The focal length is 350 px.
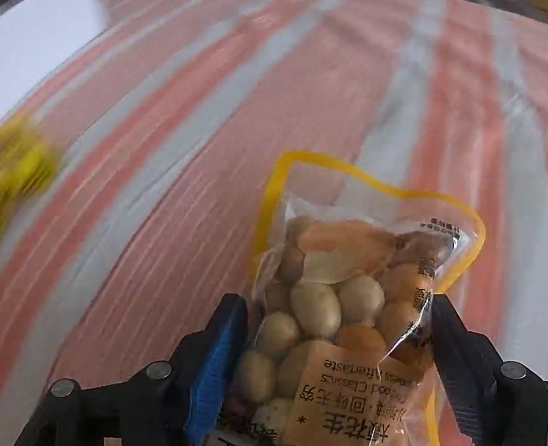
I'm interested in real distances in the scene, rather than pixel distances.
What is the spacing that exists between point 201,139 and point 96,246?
0.084 m

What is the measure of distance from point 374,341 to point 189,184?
121 mm

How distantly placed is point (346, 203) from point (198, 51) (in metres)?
0.211

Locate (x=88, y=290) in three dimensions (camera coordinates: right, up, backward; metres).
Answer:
(-0.086, -0.031, -0.144)

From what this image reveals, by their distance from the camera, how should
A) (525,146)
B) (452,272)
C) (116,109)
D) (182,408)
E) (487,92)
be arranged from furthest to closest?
(116,109)
(487,92)
(525,146)
(452,272)
(182,408)

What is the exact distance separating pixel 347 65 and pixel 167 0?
13.42 inches

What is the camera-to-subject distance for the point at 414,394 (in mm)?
84

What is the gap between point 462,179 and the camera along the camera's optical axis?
0.154m

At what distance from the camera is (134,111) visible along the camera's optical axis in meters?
0.227

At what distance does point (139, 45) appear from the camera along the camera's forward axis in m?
0.310

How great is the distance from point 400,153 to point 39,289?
0.199 meters

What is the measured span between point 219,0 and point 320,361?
1.398ft

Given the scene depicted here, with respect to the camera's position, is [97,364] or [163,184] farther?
[163,184]

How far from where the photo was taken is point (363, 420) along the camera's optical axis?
0.255 feet

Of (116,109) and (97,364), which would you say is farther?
(116,109)

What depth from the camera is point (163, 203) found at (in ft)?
0.554

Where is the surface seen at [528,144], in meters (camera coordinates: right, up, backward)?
(0.150, 0.047, -0.164)

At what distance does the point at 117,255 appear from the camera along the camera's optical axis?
0.503ft

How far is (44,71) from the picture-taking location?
1.065 ft

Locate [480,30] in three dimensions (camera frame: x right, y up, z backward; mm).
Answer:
(197, 192, -264)

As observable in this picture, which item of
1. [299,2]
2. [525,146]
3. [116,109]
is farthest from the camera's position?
[299,2]

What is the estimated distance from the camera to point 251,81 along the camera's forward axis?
0.228m
